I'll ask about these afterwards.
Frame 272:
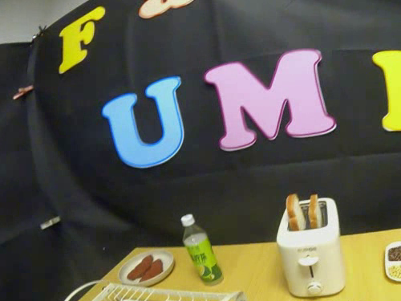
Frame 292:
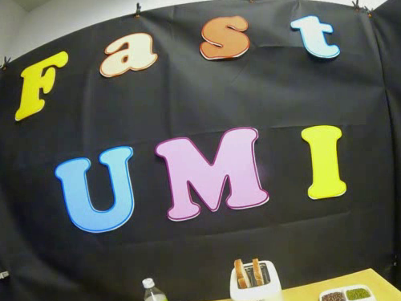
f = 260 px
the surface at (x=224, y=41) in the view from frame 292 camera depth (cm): 97.7
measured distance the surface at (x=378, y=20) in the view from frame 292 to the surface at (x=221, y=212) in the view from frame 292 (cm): 127.3
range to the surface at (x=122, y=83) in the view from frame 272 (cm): 89.8
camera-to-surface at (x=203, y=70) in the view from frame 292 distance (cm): 94.8
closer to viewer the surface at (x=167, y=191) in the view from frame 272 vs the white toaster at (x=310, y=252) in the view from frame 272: white toaster at (x=310, y=252) in the view from frame 272
